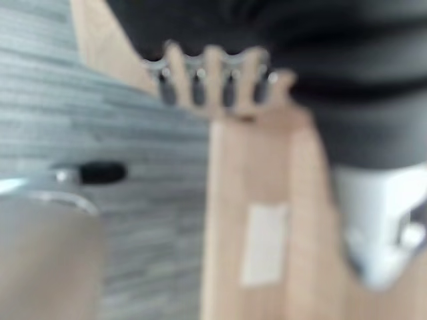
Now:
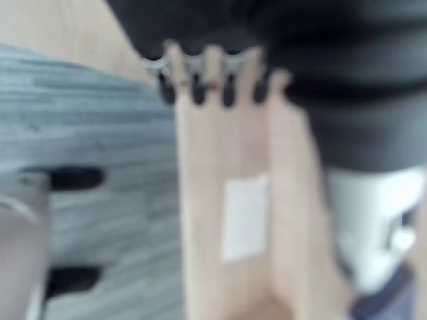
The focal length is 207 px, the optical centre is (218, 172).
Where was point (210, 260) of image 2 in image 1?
[228, 283]
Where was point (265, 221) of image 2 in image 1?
[284, 251]
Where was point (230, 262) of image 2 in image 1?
[246, 288]
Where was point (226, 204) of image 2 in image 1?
[250, 229]
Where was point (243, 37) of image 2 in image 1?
on the gripper
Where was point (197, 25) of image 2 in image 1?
on the gripper
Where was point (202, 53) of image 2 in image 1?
on the gripper
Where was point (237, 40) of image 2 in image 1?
on the gripper
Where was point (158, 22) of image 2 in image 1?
on the gripper
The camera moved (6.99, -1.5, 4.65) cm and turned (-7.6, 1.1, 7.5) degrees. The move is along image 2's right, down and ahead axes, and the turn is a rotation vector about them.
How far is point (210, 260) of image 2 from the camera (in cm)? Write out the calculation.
In image 1: (228, 283)
Lens distortion: small
Corrected for the turn = (228, 283) rotated by (7.6, -1.1, -7.5) degrees = (235, 248)
Disparity in x = 235 - 210 = 25 px
Pixels from centre = 235 - 218 = 17 px
Depth = (focal length · move right - pixels from centre · move ahead) / disparity = (207 · 6.99 - 17 · 4.65) / 25 = (1446.93 - 79.05) / 25 = 1367.88 / 25 = 54.7 cm
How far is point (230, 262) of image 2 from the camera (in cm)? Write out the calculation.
In image 1: (246, 288)
Lens distortion: small
Corrected for the turn = (246, 288) rotated by (7.6, -1.1, -7.5) degrees = (253, 250)
Disparity in x = 253 - 230 = 23 px
Pixels from centre = 253 - 218 = 35 px
Depth = (focal length · move right - pixels from centre · move ahead) / disparity = (207 · 6.99 - 35 · 4.65) / 23 = (1446.93 - 162.75) / 23 = 1284.18 / 23 = 55.8 cm
